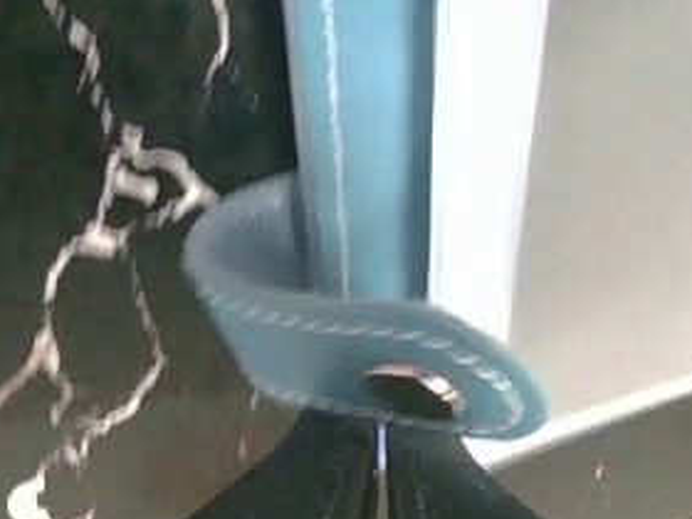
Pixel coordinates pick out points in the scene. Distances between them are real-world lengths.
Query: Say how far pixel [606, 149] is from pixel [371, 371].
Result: The actual distance between pixel [606, 149] and pixel [371, 371] is close to 3.8 centimetres.
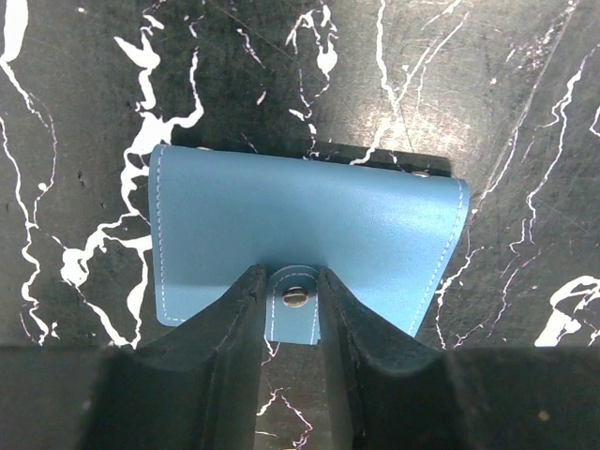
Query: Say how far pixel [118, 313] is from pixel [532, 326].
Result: The actual distance between pixel [118, 313] and pixel [532, 326] is close to 19.3 centimetres.
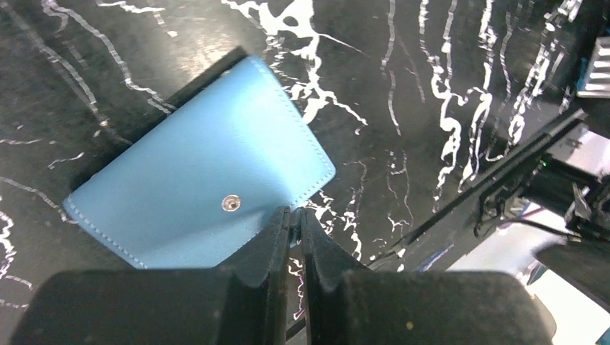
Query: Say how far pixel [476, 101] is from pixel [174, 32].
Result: The actual distance between pixel [476, 101] and pixel [174, 32] is close to 25.1 centimetres.
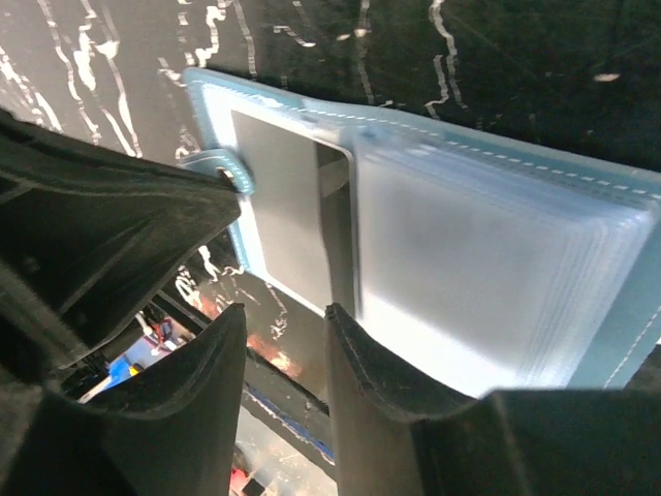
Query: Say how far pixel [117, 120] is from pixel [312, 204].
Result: The actual distance between pixel [117, 120] and pixel [312, 204] is close to 13.2 centimetres.
